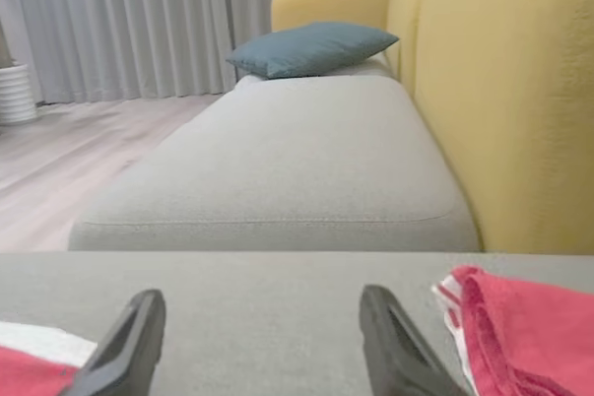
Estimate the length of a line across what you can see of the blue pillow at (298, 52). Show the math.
Actual span: about 53.6 cm
Edges: (237, 67), (388, 32)
Span in the image = sqrt((388 - 237)^2 + (67 - 32)^2) = 155 px
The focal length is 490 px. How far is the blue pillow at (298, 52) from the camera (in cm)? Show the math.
Depth = focal length * actual span / span in the image = 490 * 53.6 / 155 = 169.4 cm
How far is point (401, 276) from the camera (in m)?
0.378
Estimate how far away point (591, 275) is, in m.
0.367
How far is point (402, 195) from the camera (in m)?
0.614
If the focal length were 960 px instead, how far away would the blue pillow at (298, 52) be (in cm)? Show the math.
Depth = focal length * actual span / span in the image = 960 * 53.6 / 155 = 332.0 cm
